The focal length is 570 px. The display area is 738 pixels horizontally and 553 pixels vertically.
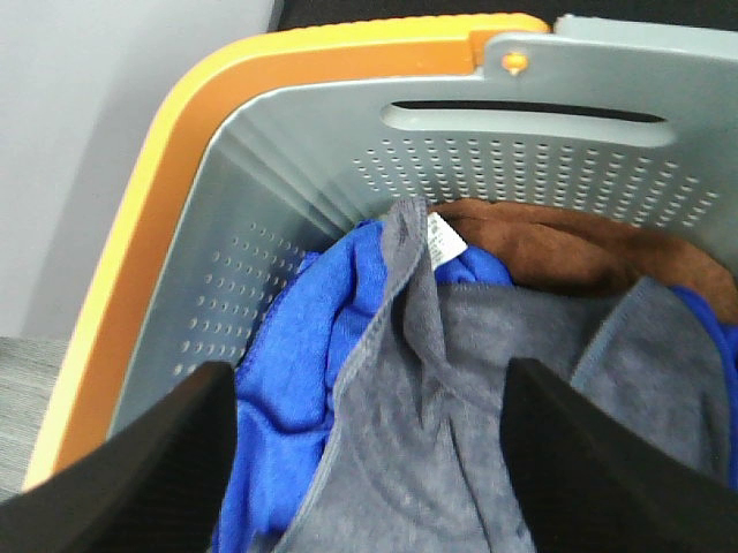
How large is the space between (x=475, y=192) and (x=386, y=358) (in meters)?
0.114

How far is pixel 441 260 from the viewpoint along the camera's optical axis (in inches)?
10.37

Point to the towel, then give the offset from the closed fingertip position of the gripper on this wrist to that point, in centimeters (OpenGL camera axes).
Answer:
(461,380), offset (4.1, -2.3, -12.2)

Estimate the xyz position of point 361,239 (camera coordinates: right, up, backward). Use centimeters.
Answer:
(-0.3, 0.6, -29.3)

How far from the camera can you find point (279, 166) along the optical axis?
267 millimetres

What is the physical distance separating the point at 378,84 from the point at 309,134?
0.172 ft

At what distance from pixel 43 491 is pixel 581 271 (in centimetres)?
26.5

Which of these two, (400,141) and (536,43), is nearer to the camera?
(536,43)

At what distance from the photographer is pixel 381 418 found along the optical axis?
23.7cm

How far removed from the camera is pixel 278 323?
28.0cm

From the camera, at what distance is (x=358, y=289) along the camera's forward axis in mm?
284

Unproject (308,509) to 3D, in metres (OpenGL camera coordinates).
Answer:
(-0.026, -0.116, -0.257)

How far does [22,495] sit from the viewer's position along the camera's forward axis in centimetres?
7.0

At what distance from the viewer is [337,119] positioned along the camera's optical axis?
0.242 m

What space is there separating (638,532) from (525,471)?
0.133ft

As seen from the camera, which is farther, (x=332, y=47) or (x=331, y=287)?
(x=331, y=287)

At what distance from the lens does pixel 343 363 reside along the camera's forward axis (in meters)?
0.235

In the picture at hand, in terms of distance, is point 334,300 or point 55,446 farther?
point 334,300
